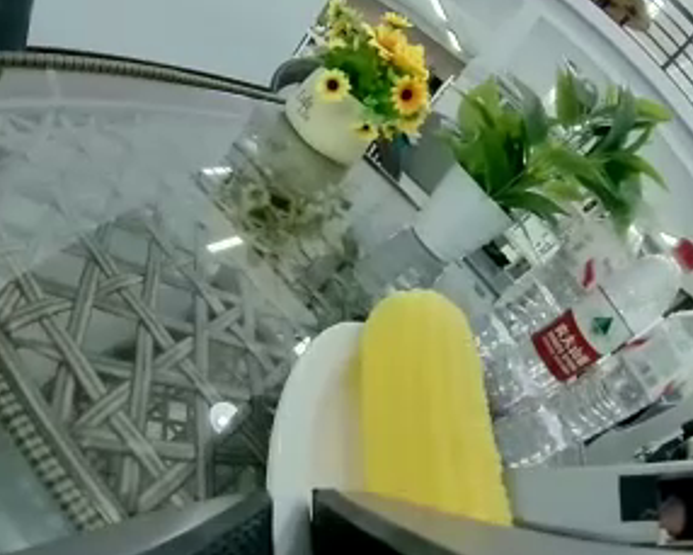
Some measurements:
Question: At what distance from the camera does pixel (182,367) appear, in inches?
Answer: approx. 5.7 in

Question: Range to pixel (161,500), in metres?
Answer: approx. 0.102 m

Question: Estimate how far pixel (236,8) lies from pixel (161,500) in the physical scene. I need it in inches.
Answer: approx. 107.4 in

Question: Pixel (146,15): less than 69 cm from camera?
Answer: no

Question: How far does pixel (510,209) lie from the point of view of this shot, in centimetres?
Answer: approx. 42.3 cm

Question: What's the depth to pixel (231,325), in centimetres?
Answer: approx. 18.1 cm

